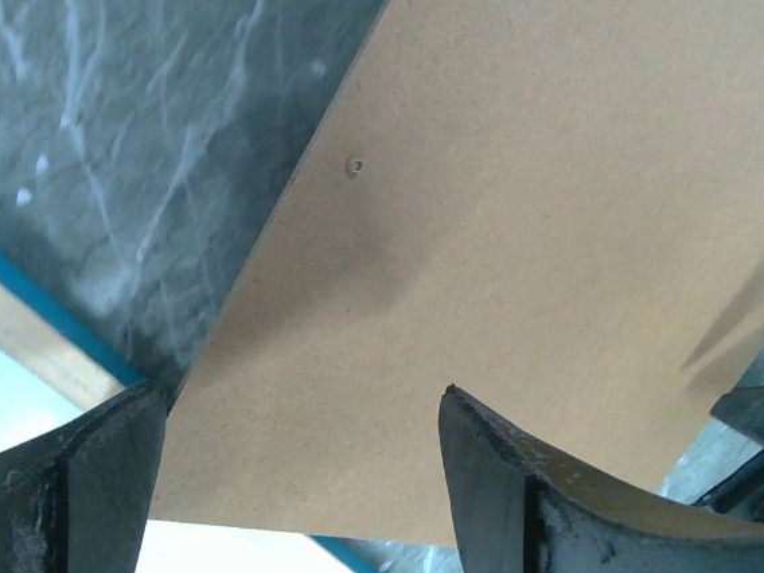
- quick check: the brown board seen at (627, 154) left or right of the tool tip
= right
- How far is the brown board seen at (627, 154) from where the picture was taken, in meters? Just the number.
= 0.217
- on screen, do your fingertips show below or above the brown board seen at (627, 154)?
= below
